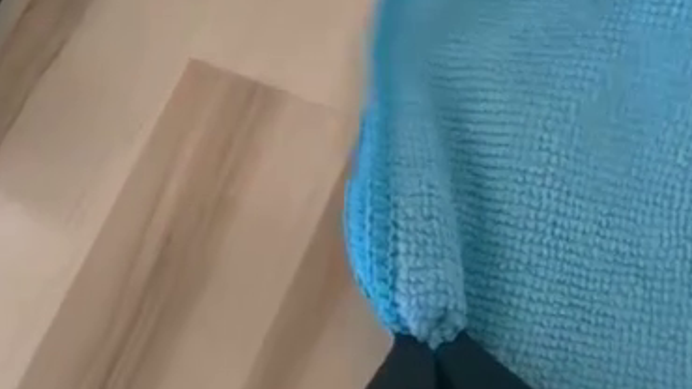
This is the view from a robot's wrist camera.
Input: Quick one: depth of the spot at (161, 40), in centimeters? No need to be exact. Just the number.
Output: 13
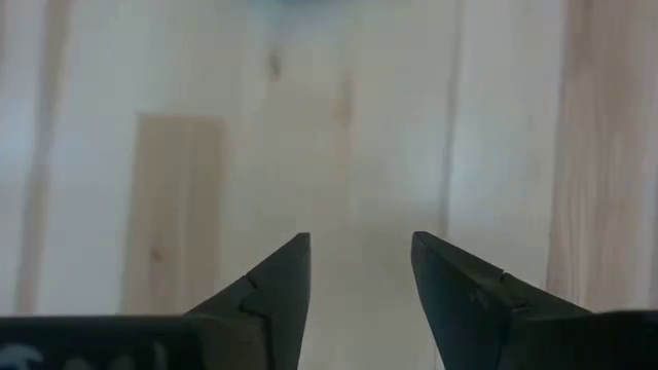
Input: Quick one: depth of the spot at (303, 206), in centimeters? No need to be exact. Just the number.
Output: 14
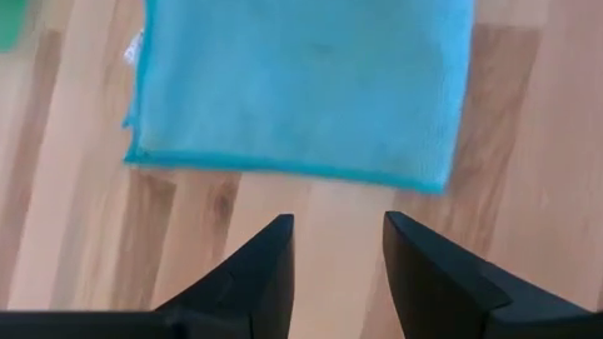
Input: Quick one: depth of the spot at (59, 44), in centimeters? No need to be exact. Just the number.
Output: 30
